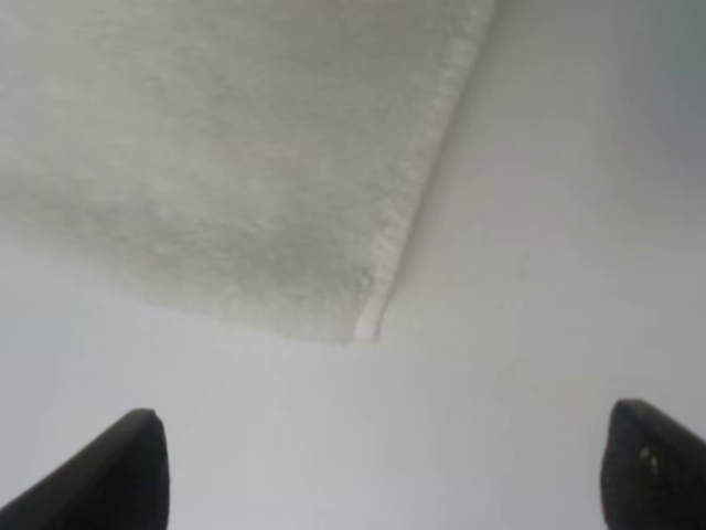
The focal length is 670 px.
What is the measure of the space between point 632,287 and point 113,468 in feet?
0.407

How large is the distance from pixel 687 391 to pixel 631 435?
0.238ft

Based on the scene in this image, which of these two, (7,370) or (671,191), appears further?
(7,370)

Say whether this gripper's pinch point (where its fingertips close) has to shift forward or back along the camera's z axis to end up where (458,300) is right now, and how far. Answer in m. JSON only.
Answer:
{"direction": "forward", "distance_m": 0.048}

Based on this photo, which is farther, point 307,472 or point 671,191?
point 307,472

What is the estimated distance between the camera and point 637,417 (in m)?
0.110

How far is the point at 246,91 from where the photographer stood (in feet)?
0.528

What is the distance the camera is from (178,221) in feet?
0.569

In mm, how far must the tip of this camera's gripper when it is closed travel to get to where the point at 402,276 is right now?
55

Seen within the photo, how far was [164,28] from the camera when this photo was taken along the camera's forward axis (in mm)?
157

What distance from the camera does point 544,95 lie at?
0.507 feet

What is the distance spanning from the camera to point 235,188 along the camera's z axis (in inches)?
6.64

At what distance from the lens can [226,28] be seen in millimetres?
157

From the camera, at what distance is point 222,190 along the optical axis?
169mm

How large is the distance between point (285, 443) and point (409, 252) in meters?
0.068

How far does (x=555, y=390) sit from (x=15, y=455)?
0.528ft

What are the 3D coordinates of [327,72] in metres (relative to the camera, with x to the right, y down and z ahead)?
(-0.008, -0.046, 0.157)

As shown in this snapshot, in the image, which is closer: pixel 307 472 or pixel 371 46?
pixel 371 46

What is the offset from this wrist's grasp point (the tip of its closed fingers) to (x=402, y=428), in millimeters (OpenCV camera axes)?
(8, 14, 62)

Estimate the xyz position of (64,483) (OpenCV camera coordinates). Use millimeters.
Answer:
(-41, 30, 94)

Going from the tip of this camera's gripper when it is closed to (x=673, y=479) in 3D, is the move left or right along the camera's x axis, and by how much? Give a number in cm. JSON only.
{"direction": "right", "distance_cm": 4.2}

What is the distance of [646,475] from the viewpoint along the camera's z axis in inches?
4.17

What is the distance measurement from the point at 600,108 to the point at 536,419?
81 millimetres

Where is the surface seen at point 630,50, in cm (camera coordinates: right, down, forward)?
(6.0, -4.8, 14.8)

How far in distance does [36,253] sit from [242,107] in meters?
0.070
